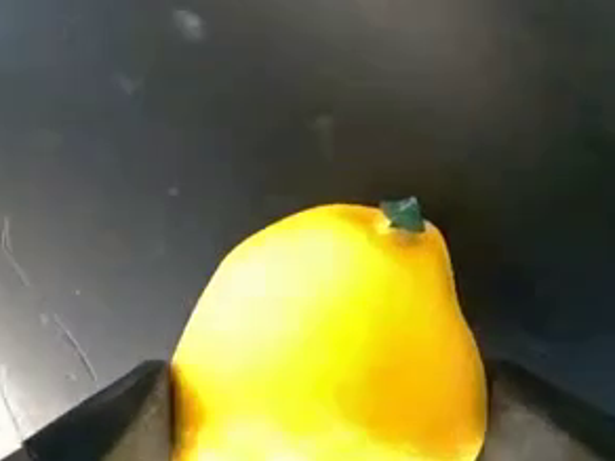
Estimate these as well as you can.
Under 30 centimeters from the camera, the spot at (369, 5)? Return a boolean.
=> true
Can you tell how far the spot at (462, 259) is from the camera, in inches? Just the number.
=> 4.9
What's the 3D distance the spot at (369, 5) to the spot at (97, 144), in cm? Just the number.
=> 6.1
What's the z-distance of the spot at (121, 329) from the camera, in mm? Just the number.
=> 150
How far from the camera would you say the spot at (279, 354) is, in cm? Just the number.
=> 9.0
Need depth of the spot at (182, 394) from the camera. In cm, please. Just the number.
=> 9.7
